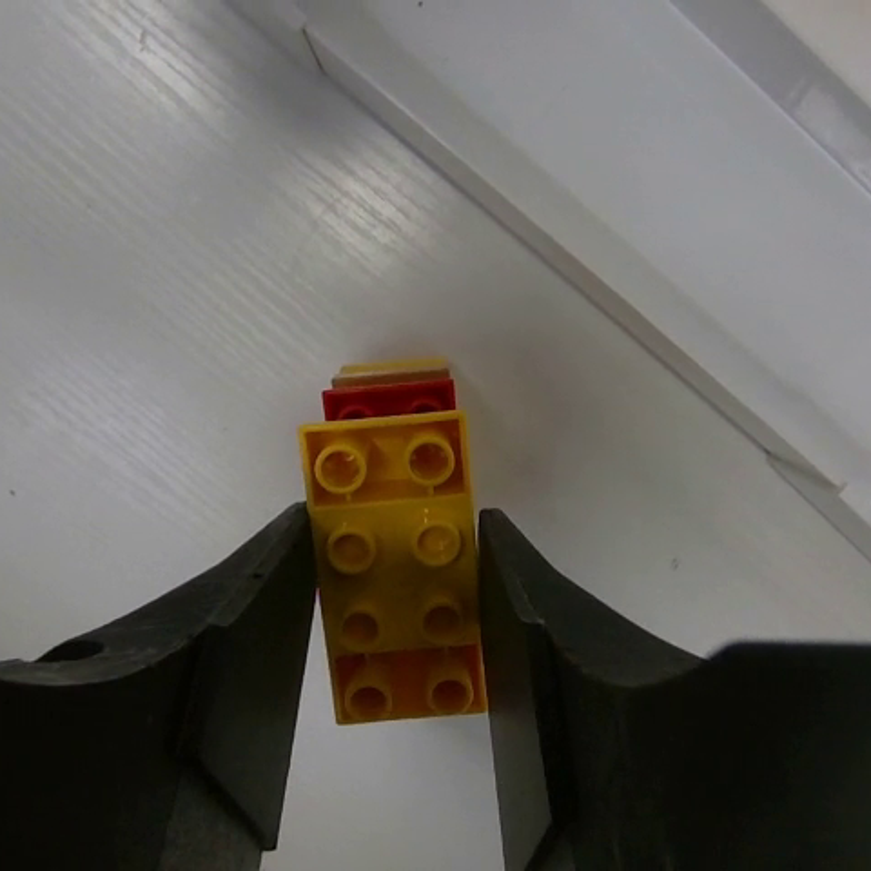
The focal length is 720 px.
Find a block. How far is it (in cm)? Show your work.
Pixel: (418, 398)
Endpoints: (323, 405), (453, 394)
Span in the image = √((453 − 323)² + (405 − 394)²) = 130 px
Actual span ≈ 2.8 cm
Distance = focal length × actual span / span in the image = 720 × 2.8 / 130 = 15.5 cm
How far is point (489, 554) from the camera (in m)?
0.120
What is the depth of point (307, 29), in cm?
20.6
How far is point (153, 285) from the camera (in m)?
0.225
